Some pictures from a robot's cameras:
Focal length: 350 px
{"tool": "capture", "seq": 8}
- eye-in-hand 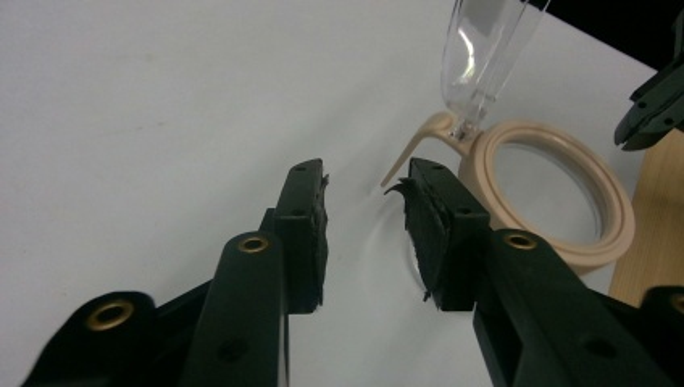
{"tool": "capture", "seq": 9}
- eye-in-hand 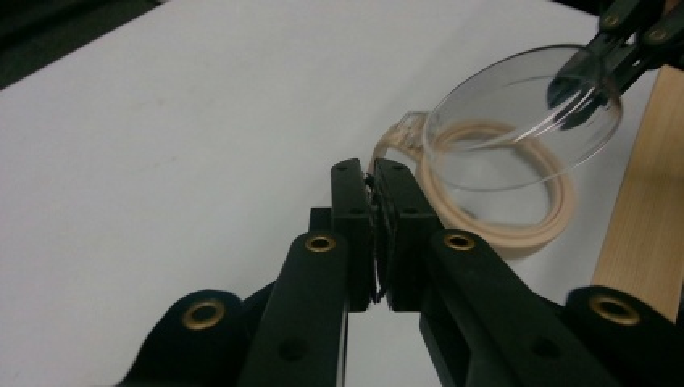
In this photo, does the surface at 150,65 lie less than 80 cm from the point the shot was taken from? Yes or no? yes
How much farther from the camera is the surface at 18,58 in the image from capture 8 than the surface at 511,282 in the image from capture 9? 18.8 cm
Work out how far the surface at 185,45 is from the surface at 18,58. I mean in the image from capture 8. 11.3 cm
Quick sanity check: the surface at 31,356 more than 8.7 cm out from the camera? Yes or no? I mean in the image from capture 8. yes
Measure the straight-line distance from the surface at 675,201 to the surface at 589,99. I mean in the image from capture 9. 23.3 cm
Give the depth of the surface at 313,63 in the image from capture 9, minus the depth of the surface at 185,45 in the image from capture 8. 7.2 cm
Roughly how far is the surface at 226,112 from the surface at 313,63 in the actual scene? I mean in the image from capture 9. 10.7 cm
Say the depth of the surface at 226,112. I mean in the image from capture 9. 32.1 cm
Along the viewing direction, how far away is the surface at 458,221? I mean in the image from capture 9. 16.7 cm
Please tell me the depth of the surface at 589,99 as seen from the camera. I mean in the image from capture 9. 16.0 cm
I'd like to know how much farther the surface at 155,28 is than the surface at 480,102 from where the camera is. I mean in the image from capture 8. 13.3 cm
